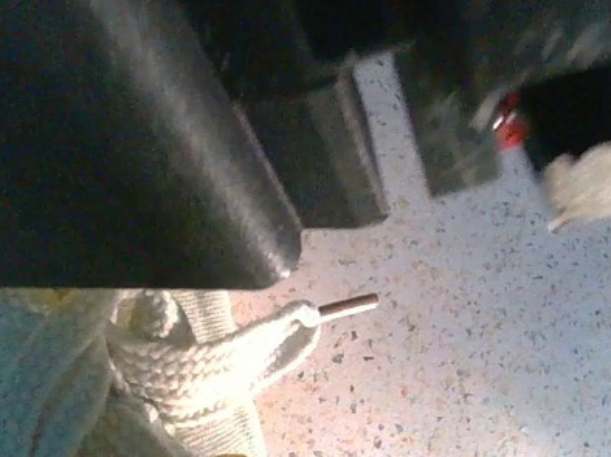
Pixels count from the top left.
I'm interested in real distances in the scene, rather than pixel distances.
The distance separating the spot at pixel [359, 253] and the spot at pixel [196, 106] is roughly 0.17 meters.
In this image, the depth of the spot at pixel [196, 106] is roughly 0.05 meters.
The difference in camera distance, the spot at pixel [514, 428] minus the spot at pixel [320, 442], is 0.04 meters.
Measured point to point, the spot at pixel [514, 428] and the spot at pixel [64, 90] are 0.23 meters apart.
Relative to the camera, the spot at pixel [359, 253] sits at a depth of 0.21 meters.
The picture puts the spot at pixel [64, 90] at a depth of 0.05 meters.
